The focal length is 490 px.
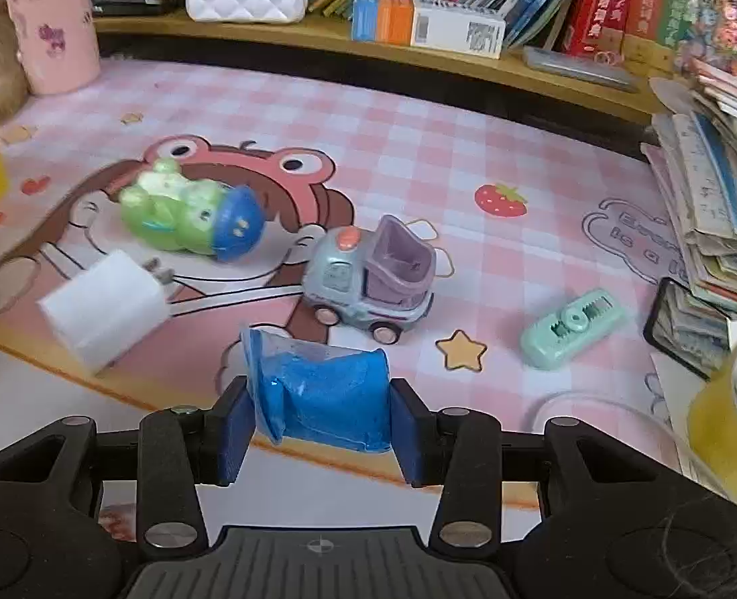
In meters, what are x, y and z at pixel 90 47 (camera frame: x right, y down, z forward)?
(-0.276, -0.253, 0.400)

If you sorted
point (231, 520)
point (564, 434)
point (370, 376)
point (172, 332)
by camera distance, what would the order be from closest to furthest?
point (564, 434) → point (370, 376) → point (231, 520) → point (172, 332)

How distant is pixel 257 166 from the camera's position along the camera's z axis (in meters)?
0.335

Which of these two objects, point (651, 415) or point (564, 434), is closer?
point (564, 434)

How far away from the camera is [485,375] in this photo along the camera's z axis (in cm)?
23.4

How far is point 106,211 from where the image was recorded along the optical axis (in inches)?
11.23

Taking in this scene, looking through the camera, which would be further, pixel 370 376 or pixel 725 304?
pixel 725 304

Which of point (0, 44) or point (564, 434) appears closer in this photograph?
point (564, 434)

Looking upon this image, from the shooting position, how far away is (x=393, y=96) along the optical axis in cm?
43.6

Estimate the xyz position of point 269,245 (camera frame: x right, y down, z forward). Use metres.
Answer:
(-0.056, -0.031, 0.280)

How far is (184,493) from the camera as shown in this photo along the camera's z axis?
0.066 meters

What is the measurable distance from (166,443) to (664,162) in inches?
17.03

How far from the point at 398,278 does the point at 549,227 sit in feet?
0.516

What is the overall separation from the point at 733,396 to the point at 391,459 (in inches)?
6.40

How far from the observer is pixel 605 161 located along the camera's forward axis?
404 mm

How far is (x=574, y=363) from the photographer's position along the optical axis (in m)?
0.244

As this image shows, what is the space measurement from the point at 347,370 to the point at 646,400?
18.2 cm

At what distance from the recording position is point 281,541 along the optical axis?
5.7cm

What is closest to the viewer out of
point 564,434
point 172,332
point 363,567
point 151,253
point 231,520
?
point 363,567

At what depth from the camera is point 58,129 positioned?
35.4 centimetres

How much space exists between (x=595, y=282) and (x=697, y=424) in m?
0.112

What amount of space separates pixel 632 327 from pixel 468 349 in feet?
0.358

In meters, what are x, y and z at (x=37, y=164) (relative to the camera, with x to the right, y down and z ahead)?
(-0.255, -0.103, 0.317)
